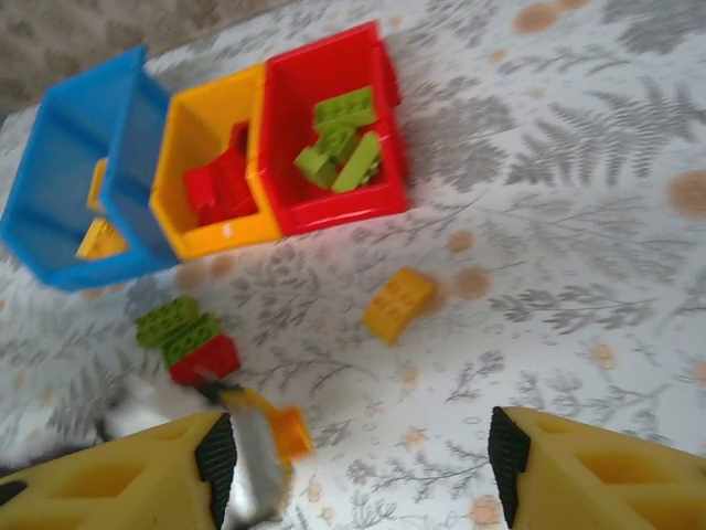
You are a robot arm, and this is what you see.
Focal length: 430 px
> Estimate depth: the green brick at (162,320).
17.0 in
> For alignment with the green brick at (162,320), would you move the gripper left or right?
Left
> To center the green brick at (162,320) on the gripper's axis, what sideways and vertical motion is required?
Left by 7.6 in, down by 6.4 in
